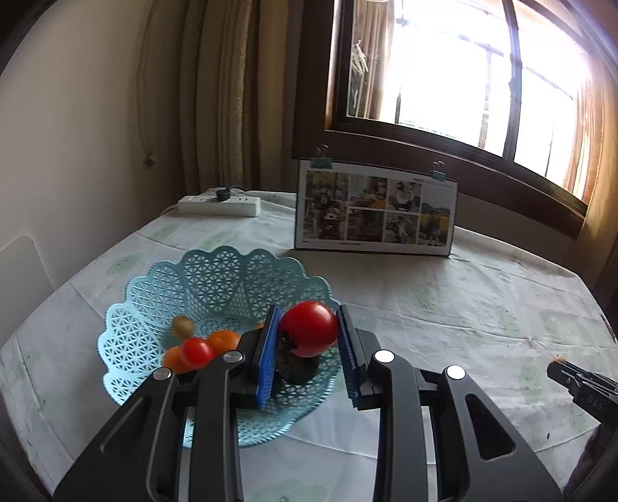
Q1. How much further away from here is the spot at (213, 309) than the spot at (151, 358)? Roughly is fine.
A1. 3 in

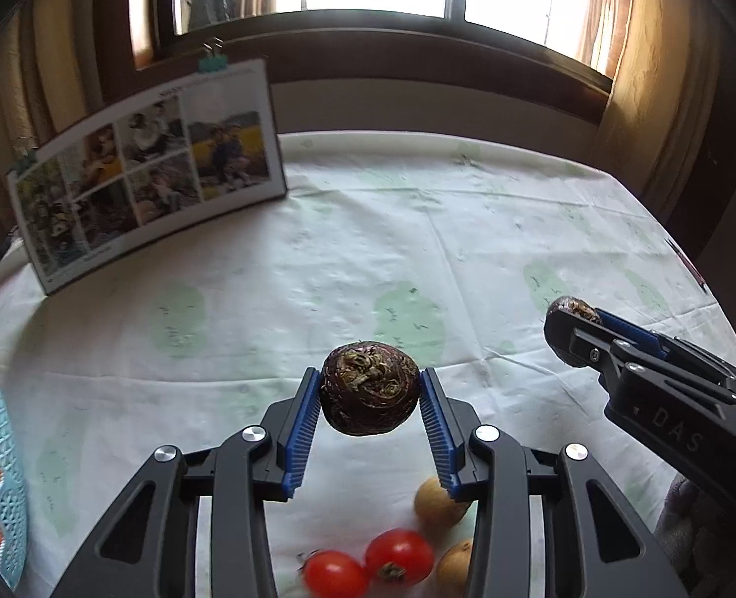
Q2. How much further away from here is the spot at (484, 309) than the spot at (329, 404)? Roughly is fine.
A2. 3 in

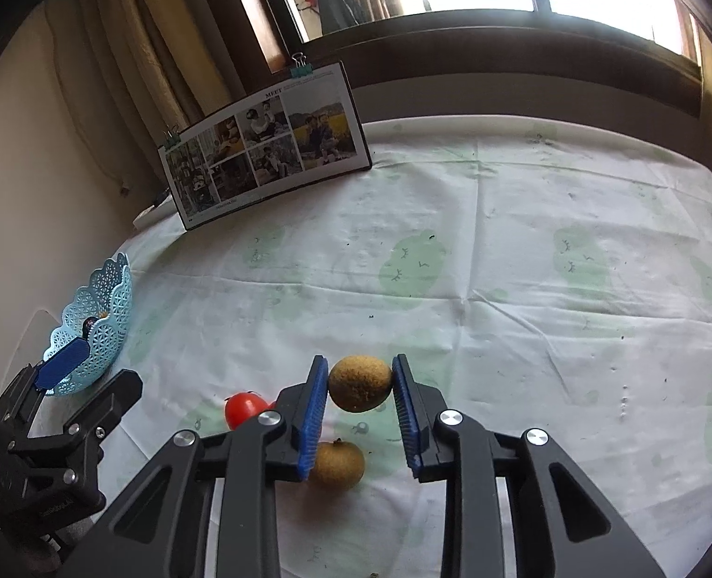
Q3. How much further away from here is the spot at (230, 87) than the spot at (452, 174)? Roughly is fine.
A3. 14 in

